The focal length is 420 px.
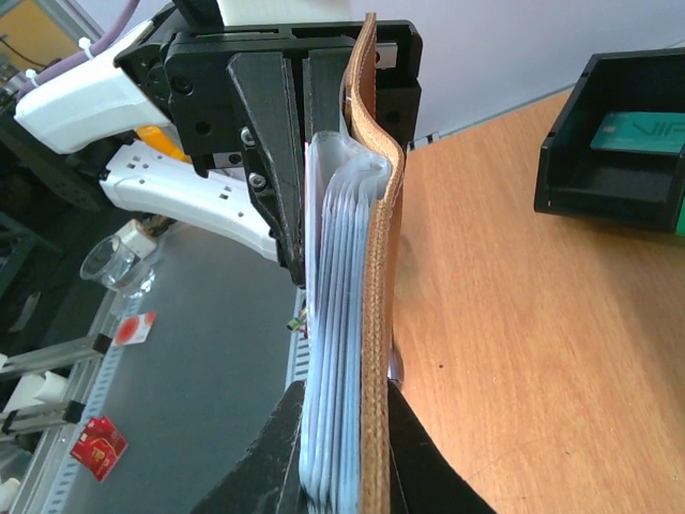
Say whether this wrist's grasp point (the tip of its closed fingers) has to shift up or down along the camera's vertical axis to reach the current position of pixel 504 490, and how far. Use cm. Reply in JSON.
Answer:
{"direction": "down", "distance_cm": 15.4}

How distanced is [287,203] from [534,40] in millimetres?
608

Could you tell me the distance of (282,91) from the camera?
5.43 inches

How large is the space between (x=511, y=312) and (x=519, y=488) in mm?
156

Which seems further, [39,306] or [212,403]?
[39,306]

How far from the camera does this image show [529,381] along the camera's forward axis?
0.368 meters

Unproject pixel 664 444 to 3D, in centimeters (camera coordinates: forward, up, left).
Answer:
(30.0, -13.7, -23.4)

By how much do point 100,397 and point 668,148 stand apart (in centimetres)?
80.3

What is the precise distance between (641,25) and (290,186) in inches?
26.26

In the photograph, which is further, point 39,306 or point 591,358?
point 39,306

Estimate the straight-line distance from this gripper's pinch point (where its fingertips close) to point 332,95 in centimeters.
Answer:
9.5

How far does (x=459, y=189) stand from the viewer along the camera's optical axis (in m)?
0.542

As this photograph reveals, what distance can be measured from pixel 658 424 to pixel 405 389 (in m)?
0.204

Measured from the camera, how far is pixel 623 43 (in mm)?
577

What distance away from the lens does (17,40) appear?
670 mm

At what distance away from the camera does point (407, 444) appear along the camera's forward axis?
64 mm

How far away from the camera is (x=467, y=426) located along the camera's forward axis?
1.216 ft

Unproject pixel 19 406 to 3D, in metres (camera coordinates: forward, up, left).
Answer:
(0.721, -0.264, 0.554)

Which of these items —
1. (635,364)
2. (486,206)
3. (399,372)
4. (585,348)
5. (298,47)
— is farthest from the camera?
(486,206)

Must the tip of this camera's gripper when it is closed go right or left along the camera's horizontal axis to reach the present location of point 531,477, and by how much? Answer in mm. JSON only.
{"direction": "right", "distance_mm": 150}

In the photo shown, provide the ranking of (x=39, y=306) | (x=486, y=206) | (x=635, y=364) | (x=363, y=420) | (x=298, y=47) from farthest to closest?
(x=39, y=306) → (x=486, y=206) → (x=635, y=364) → (x=298, y=47) → (x=363, y=420)

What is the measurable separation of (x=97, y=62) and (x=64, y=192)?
0.173 meters

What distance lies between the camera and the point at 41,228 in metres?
4.039

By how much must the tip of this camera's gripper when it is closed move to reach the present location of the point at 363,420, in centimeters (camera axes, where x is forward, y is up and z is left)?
(-3.4, 1.0, -0.3)

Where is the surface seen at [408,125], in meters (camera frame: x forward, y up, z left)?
(0.186, 0.057, -0.030)

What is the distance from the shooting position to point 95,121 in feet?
1.114

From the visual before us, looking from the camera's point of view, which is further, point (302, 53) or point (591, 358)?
point (591, 358)
